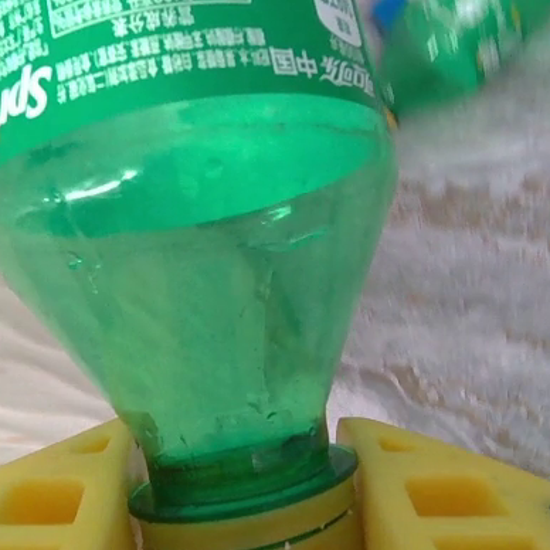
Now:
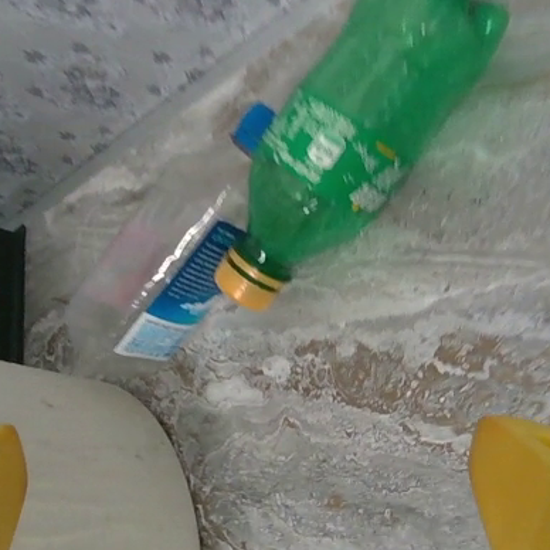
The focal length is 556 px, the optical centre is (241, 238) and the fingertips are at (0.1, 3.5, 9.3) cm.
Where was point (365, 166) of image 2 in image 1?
[496, 19]
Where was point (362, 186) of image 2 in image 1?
[489, 37]
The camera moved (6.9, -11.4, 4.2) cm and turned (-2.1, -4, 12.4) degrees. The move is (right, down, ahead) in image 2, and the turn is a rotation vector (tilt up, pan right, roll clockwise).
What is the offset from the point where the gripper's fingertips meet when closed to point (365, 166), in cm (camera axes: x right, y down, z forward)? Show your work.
Match in image 1: (496, 19)
Lens distortion: small
With the camera's turn undone = (496, 19) rotated by (2.1, 4, -12.4) degrees = (490, -69)
Shift in y = -69 - 166 = -235 px
Pixels from centre = -69 - 238 = -307 px
Depth = (focal length · move down - pixels from centre · move ahead) / shift = (556 · (-11.4) - (-307) · 4.2) / (-235) = (-6338.4 - (-1289.4)) / (-235) = -5049 / (-235) = 21.5 cm
Right of the camera = (x - centre x) · depth / focal length = (365 - 241) · 21.5 / 556 = 4.8 cm
Down from the camera = (y - centre y) · depth / focal length = (166 - 238) · 21.5 / 556 = -2.8 cm
Offset = (right, down, depth) - fingertips = (4.8, -2.8, 21.5) - (0.1, 3.5, 9.3) = (4.7, -6.3, 12.2) cm
Between the fingers? no
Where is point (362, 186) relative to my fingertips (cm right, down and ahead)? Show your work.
Match in image 1: (489, 37)
Lens distortion: small
With the camera's turn undone = (489, 37) rotated by (2.1, 4, -12.4) degrees = (487, -49)
Shift in y = -49 - 186 = -235 px
Pixels from centre = -49 - 238 = -287 px
Depth = (focal length · move down - pixels from centre · move ahead) / shift = (556 · (-11.4) - (-287) · 4.2) / (-235) = (-6338.4 - (-1205.4)) / (-235) = -5133 / (-235) = 21.8 cm
Right of the camera = (x - centre x) · depth / focal length = (362 - 241) · 21.8 / 556 = 4.7 cm
Down from the camera = (y - centre y) · depth / focal length = (186 - 238) · 21.8 / 556 = -2.0 cm
Offset = (right, down, depth) - fingertips = (4.7, -2.0, 21.8) - (0.1, 3.5, 9.3) = (4.6, -5.5, 12.5) cm
Between the fingers? no
